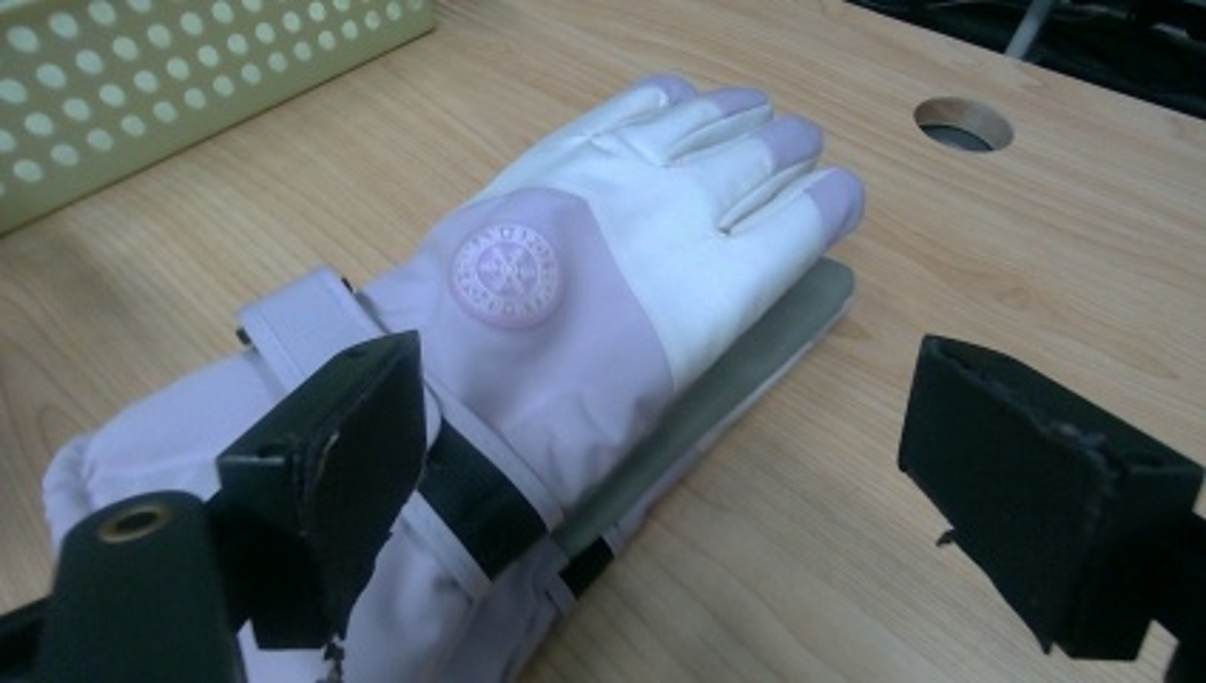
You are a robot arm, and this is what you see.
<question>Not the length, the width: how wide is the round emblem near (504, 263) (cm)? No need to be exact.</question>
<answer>About 3 cm, judging by the image.</answer>
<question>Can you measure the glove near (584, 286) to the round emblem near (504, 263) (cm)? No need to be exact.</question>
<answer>Around 2 cm, point to point.</answer>
